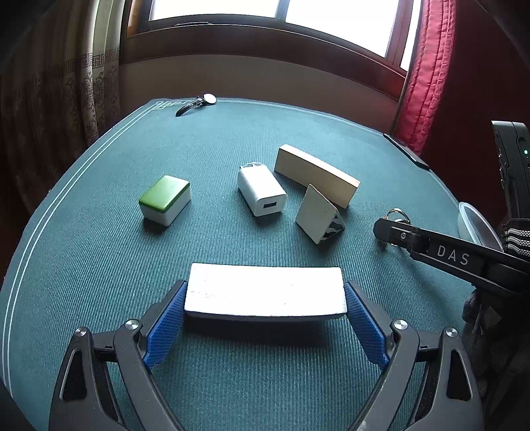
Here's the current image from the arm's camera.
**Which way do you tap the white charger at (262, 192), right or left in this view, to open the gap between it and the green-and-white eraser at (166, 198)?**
right

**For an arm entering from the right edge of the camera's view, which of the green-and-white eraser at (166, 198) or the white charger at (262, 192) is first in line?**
the white charger

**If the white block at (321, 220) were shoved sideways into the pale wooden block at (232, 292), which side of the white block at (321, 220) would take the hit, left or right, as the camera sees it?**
left

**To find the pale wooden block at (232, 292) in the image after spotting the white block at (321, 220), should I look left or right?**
left

